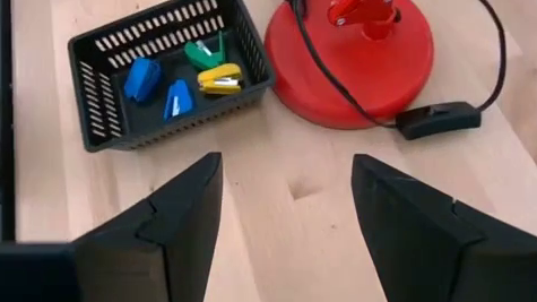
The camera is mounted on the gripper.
What's the distance from the claw tips to the black basket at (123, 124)?
A. 0.26 m
B. 0.46 m
-> A
